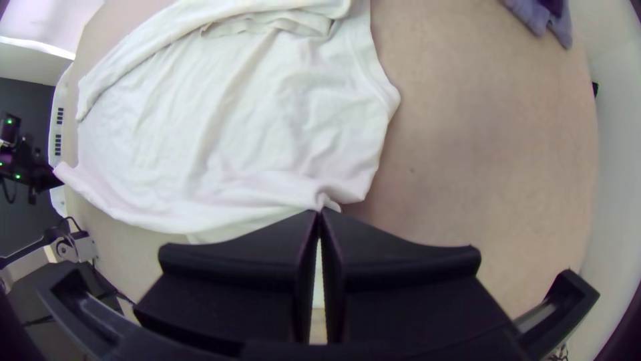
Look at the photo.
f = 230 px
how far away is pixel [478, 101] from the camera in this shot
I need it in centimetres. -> 16.2 cm
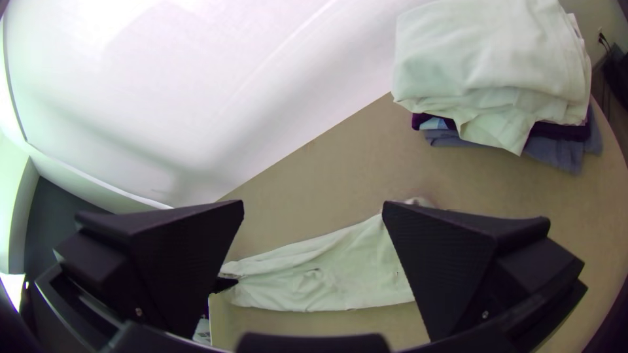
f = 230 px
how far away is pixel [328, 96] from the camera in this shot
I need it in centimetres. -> 55.8 cm
